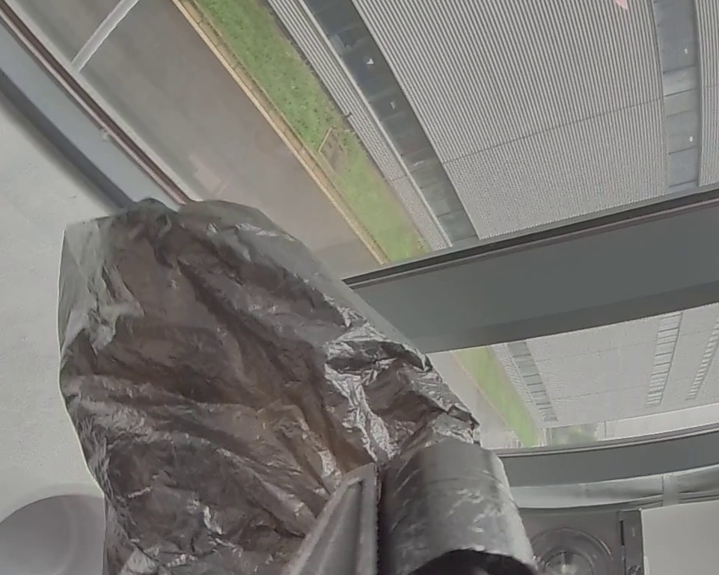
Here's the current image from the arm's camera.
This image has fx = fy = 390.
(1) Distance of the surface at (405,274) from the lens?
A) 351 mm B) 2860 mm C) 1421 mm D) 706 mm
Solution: D
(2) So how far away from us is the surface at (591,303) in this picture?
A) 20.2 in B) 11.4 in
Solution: A
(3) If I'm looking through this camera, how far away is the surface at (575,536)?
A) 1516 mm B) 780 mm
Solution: A
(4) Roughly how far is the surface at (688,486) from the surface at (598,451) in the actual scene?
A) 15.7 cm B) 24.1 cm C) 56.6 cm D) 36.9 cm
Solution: C
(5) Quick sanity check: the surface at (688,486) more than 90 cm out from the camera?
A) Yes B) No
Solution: A
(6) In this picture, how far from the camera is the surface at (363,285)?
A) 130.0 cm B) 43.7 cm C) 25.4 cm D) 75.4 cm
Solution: D
